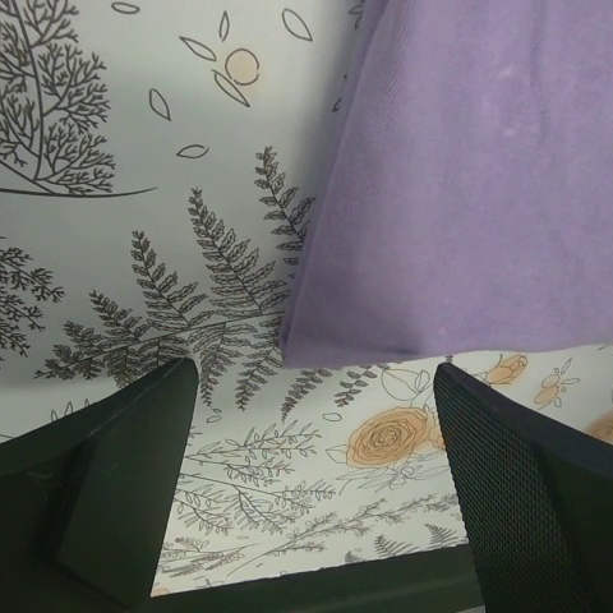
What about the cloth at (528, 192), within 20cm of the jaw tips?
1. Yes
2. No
1. Yes

